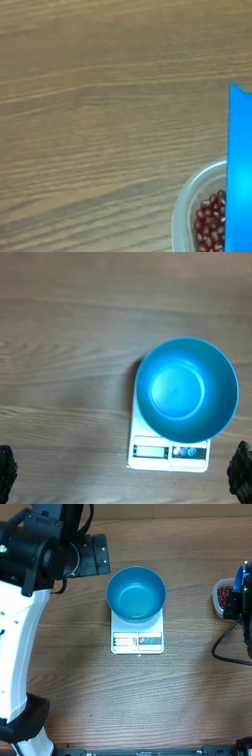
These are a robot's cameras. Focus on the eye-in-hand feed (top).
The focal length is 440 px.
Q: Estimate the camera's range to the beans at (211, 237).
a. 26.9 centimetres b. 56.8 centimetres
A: a.
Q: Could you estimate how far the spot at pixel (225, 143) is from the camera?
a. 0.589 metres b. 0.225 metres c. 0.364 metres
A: c.
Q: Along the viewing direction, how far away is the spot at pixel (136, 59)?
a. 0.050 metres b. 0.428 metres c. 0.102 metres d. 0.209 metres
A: b.
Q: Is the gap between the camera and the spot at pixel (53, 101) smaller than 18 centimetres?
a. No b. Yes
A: a.
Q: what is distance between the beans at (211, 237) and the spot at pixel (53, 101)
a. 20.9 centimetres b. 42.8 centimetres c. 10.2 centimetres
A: a.
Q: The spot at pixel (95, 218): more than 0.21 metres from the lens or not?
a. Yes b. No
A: a.
